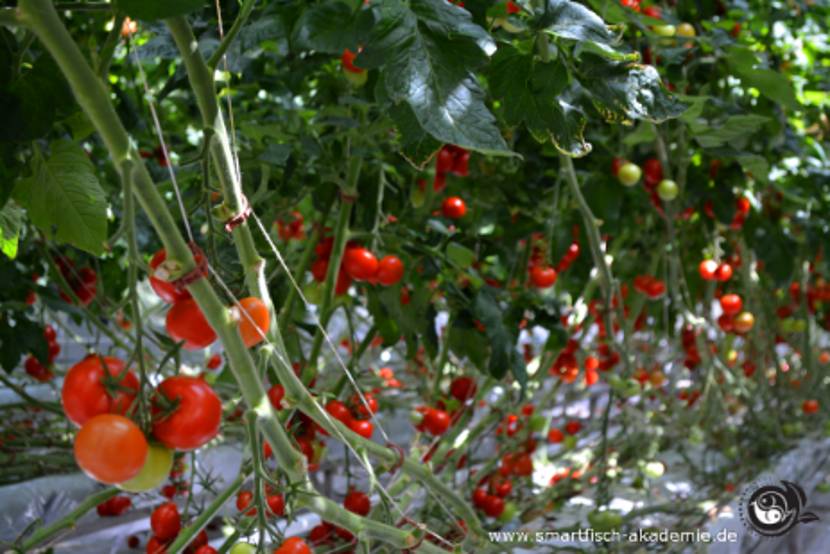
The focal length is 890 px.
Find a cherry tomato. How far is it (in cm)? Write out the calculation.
Location: (110, 449)
Edge pixels: (77, 434), (144, 461)
Size in pixels = sqrt((144 - 77)^2 + (461 - 434)^2) = 72 px
True size ≈ 5.5 cm
Distance from the camera = focal length * true size / size in pixels = 890 * 5.5 / 72 = 68.0 cm
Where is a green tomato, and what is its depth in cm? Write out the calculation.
Location: (151, 470)
Edge pixels: (131, 492), (169, 449)
Size in pixels = sqrt((169 - 131)^2 + (492 - 449)^2) = 57 px
True size ≈ 4.8 cm
Distance from the camera = focal length * true size / size in pixels = 890 * 4.8 / 57 = 74.9 cm
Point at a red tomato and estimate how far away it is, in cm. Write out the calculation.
Location: (94, 389)
Edge pixels: (63, 402), (135, 375)
Size in pixels = sqrt((135 - 63)^2 + (402 - 375)^2) = 77 px
True size ≈ 6.2 cm
Distance from the camera = focal length * true size / size in pixels = 890 * 6.2 / 77 = 71.7 cm
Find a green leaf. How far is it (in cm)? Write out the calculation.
Location: (65, 198)
Edge pixels: (38, 149), (97, 255)
Size in pixels = sqrt((97 - 38)^2 + (255 - 149)^2) = 121 px
True size ≈ 12.6 cm
Distance from the camera = focal length * true size / size in pixels = 890 * 12.6 / 121 = 92.7 cm
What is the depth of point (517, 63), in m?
0.852
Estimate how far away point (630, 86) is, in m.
0.862
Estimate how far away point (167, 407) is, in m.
0.738
